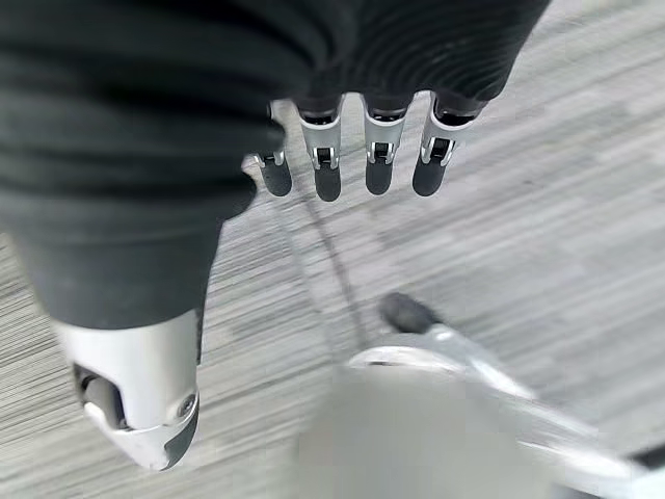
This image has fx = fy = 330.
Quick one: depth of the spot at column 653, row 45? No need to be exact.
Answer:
58 centimetres.
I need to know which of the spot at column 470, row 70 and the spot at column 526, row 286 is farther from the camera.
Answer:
The spot at column 526, row 286.
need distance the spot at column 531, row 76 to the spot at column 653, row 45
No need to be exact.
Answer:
24 centimetres.
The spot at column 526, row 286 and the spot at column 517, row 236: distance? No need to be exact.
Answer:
9 centimetres.
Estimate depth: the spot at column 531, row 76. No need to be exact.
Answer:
59 centimetres.
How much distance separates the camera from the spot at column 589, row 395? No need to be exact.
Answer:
58 centimetres.
